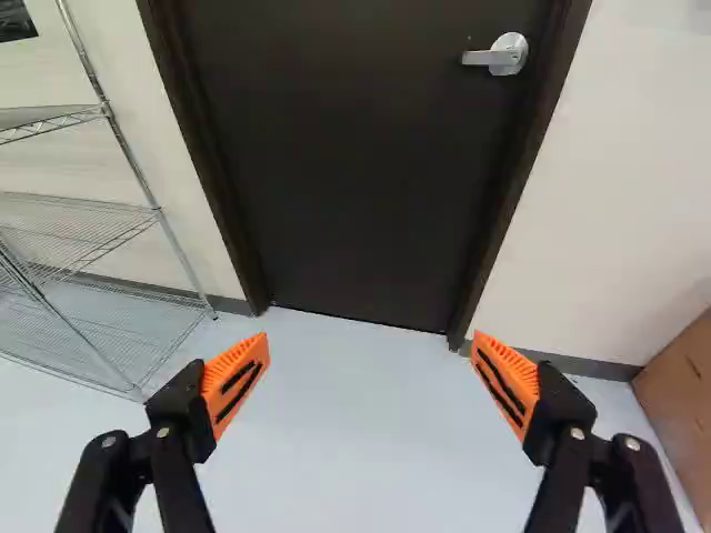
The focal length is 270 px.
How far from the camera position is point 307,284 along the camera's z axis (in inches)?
48.05

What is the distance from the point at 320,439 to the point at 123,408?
738 mm

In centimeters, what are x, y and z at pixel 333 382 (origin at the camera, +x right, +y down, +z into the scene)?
(-12.5, 42.3, 107.2)

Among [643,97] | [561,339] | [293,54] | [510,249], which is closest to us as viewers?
[643,97]

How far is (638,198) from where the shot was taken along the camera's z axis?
24.73 inches

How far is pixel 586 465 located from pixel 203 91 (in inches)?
41.26

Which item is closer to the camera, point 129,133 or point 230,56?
point 230,56

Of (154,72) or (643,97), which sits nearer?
(643,97)

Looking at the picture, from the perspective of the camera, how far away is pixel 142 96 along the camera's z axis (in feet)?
2.474

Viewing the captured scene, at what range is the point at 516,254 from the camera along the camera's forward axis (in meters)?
0.813

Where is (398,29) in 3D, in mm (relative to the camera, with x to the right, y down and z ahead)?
(73, -543, 570)

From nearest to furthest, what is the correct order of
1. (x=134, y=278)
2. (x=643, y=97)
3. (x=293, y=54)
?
1. (x=643, y=97)
2. (x=293, y=54)
3. (x=134, y=278)

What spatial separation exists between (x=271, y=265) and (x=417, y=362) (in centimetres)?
76.7

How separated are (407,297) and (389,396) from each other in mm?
399

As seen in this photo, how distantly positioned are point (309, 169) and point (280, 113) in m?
0.165

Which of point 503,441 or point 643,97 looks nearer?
point 643,97

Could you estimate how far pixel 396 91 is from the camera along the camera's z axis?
649mm

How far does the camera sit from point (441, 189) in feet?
2.571

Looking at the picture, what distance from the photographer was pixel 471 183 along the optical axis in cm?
75.3

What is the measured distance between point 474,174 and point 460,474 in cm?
91.5

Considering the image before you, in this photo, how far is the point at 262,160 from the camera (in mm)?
859

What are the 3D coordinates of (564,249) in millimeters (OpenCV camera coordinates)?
(579, -83, 763)

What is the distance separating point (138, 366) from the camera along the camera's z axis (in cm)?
110.3
